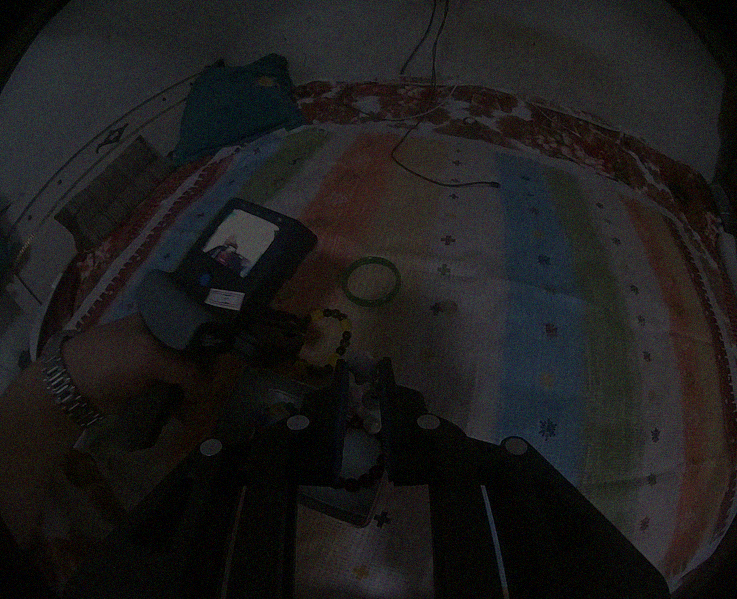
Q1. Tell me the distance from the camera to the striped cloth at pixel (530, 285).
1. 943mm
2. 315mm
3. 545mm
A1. 2

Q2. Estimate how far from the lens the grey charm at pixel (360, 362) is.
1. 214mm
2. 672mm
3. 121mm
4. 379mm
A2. 3

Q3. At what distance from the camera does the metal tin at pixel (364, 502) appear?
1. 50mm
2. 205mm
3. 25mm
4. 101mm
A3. 2

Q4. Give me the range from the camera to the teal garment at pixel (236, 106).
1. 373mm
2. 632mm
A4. 2

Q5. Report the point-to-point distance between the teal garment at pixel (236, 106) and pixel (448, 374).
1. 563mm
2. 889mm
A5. 2

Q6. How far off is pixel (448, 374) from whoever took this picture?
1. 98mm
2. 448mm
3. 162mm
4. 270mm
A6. 4

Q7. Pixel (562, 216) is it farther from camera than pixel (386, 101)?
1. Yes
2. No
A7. 2

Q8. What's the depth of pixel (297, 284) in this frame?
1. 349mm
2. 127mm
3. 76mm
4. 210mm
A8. 1

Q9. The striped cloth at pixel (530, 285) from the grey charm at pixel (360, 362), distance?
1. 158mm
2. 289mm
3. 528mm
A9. 2

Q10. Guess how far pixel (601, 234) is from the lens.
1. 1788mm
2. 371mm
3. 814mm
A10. 2

